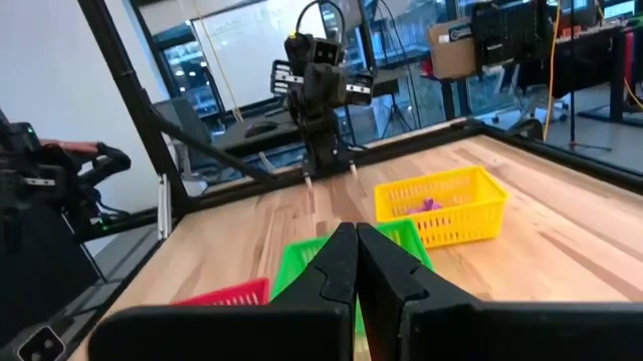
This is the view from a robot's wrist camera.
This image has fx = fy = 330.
<question>So the gripper opens to 20 inches. Is the yellow basket at pixel column 465, row 191 narrow enough for it?</question>
<answer>Yes</answer>
<question>Compared with the yellow basket at pixel column 465, row 191, is the red basket at pixel column 246, row 294 further right or left in the photo?</question>
<answer>Left</answer>
<question>Moving the red basket at pixel column 246, row 294 toward the yellow basket at pixel column 465, row 191: up or down, as seen in the picture?</question>
<answer>Up</answer>
